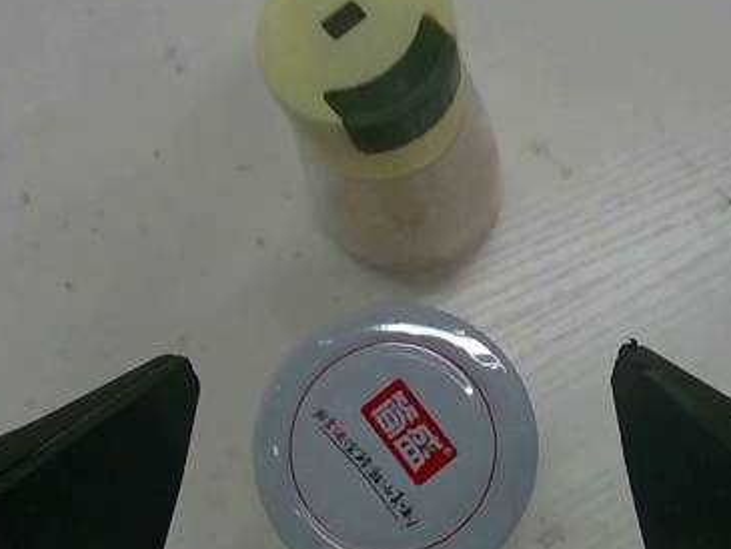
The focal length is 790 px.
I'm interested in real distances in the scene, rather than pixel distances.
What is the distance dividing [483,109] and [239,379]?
0.127 metres

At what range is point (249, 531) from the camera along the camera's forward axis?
262 millimetres

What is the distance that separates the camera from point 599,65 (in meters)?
0.279

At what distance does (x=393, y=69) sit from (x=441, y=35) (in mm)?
13

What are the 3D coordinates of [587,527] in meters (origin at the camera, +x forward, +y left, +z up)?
(0.243, -0.070, -0.080)

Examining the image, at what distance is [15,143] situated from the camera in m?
0.314

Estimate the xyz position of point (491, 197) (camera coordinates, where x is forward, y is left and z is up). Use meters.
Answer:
(0.258, -0.042, 0.025)

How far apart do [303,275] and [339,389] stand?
0.371 feet

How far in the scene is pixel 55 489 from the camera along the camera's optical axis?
0.100 meters

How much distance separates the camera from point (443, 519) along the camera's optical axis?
0.162m

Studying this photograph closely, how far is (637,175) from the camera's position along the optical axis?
267 mm

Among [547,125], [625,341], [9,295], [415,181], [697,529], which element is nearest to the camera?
[697,529]

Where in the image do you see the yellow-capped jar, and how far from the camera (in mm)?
[381, 111], 174 mm

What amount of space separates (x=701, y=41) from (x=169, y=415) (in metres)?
0.232

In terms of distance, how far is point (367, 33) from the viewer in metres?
0.178

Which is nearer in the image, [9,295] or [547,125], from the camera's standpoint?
[547,125]

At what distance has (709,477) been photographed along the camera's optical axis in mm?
97

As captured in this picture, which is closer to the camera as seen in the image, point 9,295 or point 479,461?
point 479,461

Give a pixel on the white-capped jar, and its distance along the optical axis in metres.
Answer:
[397,447], 0.166 metres
